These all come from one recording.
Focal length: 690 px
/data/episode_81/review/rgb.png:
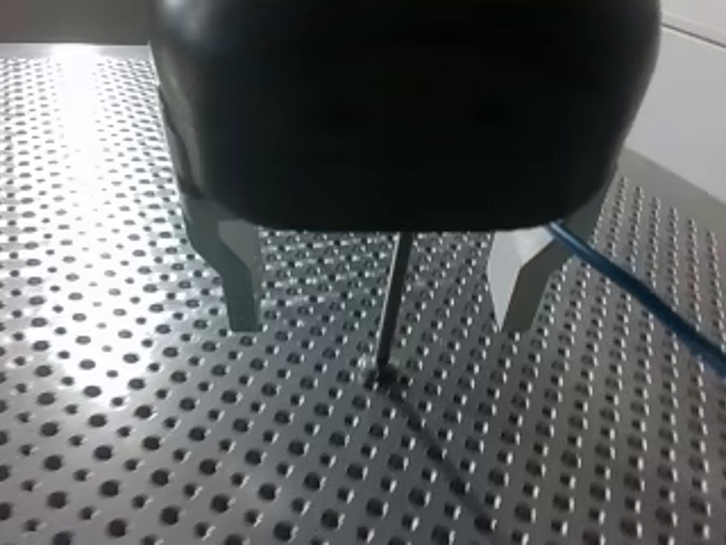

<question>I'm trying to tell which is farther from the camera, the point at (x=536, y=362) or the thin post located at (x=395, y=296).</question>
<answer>The point at (x=536, y=362)</answer>
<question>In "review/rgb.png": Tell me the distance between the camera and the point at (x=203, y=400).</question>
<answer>Approximately 32.0 cm</answer>
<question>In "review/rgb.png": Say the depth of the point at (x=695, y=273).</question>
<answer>Approximately 49.9 cm</answer>
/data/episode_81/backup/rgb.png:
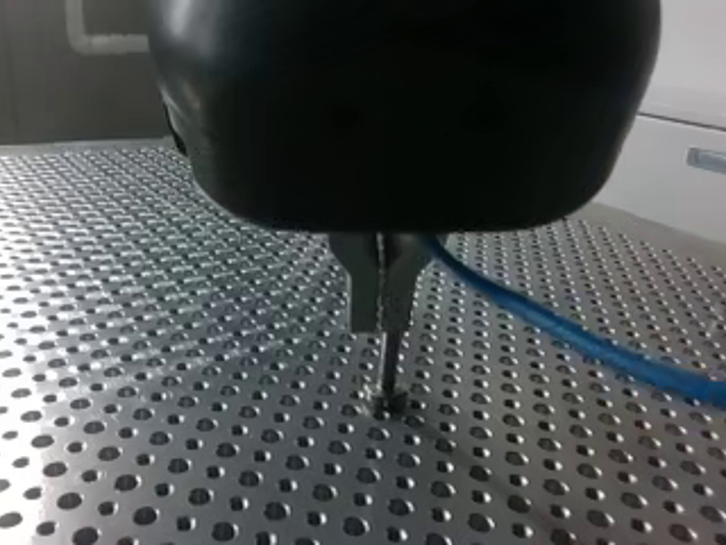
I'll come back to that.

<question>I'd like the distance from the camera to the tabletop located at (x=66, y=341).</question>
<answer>Approximately 34.0 cm</answer>
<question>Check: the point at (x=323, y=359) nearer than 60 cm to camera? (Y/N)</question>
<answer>Y</answer>
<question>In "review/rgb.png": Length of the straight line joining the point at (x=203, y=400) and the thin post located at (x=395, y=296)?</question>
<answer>Approximately 10.4 cm</answer>
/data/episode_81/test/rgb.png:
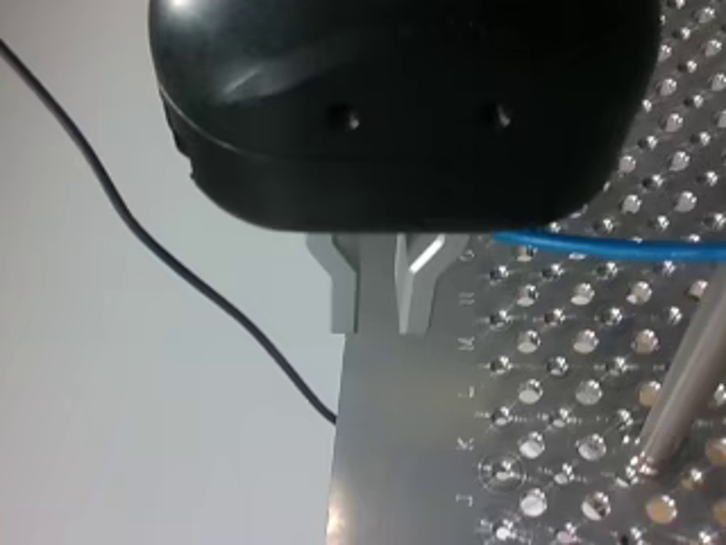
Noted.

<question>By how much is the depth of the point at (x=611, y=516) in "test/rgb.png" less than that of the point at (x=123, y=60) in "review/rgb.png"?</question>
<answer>50.1 cm</answer>
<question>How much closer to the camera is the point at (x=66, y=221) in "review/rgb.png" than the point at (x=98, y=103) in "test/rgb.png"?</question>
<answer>94.7 cm</answer>
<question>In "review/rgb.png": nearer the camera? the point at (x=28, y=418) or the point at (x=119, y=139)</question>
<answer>The point at (x=28, y=418)</answer>
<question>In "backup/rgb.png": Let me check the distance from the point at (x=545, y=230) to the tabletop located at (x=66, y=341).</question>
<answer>Approximately 39.5 cm</answer>
